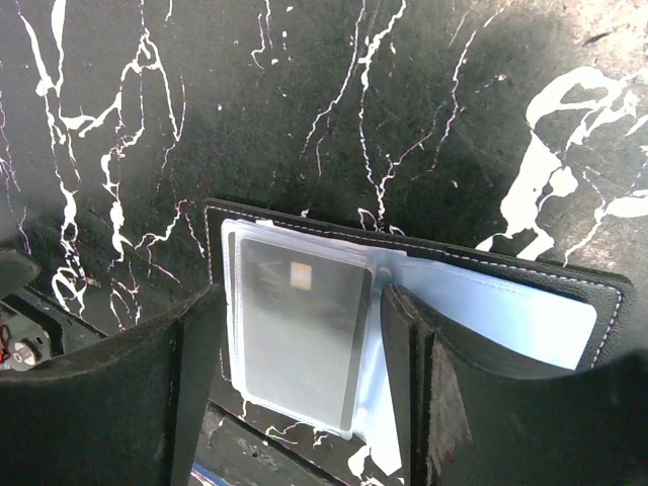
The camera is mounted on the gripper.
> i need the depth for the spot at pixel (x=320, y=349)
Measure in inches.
6.6
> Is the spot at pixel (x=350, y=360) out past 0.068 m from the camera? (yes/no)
Yes
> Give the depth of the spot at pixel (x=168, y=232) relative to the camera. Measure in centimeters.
18.8
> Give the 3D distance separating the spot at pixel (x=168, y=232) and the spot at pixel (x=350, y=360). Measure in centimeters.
10.3
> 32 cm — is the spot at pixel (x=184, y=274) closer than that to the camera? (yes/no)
Yes
